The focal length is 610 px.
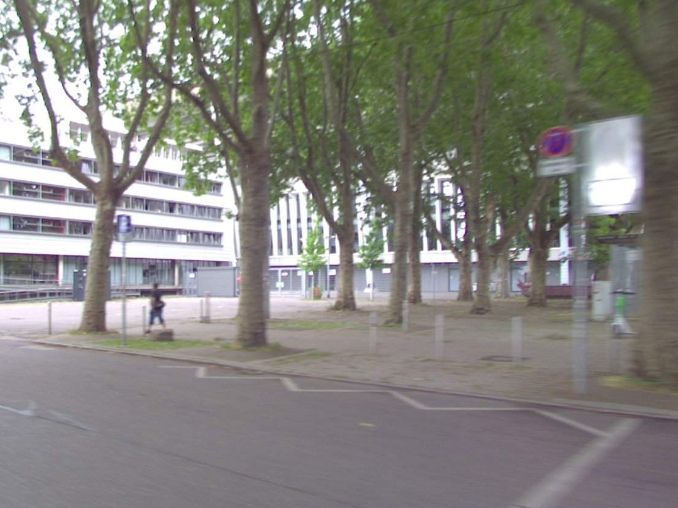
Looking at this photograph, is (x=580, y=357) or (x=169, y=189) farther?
(x=169, y=189)

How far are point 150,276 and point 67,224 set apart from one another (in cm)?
1213

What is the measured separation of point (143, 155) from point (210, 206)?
52190mm

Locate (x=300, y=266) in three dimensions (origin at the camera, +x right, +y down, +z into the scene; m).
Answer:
(-4.90, 1.50, 76.23)

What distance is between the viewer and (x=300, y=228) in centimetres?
7586

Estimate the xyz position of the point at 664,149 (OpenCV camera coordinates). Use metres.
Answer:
(4.31, -1.35, 9.01)

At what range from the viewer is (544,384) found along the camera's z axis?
944cm

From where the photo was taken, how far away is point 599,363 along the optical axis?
1222 centimetres

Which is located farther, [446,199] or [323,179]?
[446,199]

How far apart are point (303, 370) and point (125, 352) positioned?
5.01m

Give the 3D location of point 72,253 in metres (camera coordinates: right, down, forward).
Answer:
(-24.54, -0.12, 53.24)

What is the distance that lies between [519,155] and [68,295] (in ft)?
128

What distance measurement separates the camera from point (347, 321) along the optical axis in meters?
24.5

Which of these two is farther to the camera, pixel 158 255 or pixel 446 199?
pixel 158 255

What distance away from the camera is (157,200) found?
6223 cm

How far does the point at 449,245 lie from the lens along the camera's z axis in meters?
41.7

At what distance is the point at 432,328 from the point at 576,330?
4.03m

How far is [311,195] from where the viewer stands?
29.4 metres

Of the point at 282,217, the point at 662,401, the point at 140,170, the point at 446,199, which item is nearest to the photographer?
the point at 662,401

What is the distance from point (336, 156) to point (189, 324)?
1203 centimetres

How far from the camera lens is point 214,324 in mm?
23176

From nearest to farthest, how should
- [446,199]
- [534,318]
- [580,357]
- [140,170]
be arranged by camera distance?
[580,357] < [140,170] < [534,318] < [446,199]

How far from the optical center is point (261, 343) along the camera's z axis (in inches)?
524
